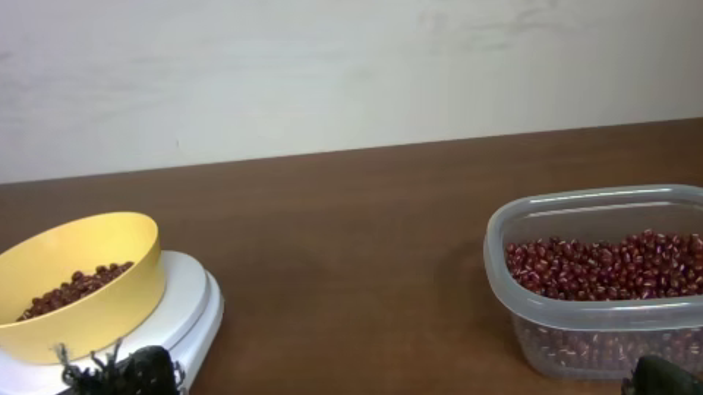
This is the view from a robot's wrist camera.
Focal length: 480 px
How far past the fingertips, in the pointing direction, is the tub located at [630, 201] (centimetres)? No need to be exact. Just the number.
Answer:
22
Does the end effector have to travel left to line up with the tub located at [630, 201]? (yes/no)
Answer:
No.
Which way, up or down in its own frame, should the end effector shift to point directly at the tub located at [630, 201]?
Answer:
down
